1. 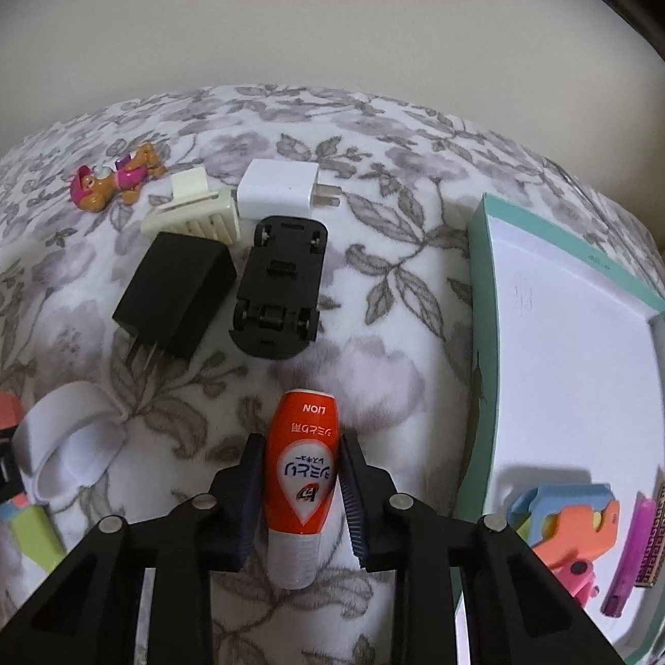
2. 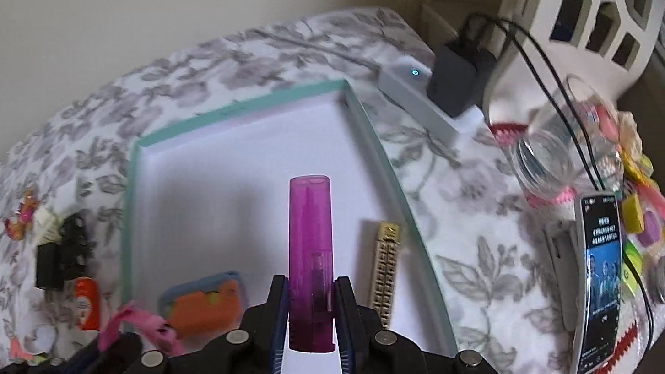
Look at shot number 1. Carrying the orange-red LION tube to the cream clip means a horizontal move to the left in the frame.
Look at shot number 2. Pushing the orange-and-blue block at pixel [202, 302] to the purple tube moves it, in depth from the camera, closer
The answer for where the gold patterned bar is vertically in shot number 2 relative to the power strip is down.
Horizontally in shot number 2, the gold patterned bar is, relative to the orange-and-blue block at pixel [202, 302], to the right.
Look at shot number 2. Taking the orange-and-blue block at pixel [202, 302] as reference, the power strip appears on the right side in the photo.
